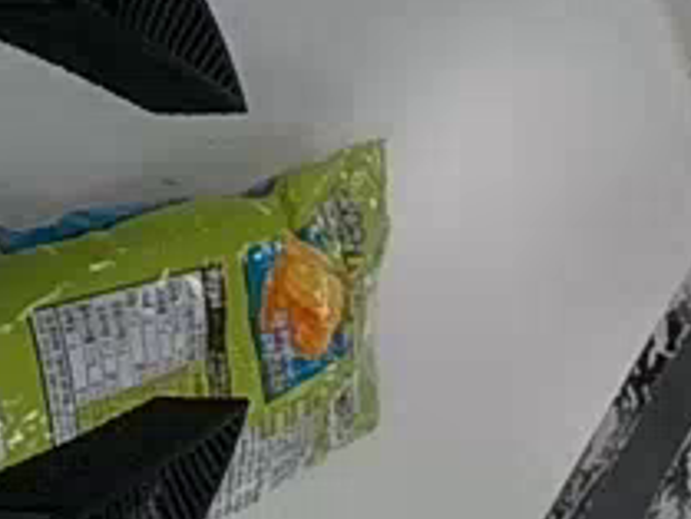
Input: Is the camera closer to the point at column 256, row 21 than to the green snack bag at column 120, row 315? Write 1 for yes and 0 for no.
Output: 0
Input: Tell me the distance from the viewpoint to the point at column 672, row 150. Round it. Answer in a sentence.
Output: The distance from the camera to the point at column 672, row 150 is 0.54 metres.
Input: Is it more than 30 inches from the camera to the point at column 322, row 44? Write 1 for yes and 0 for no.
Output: 0
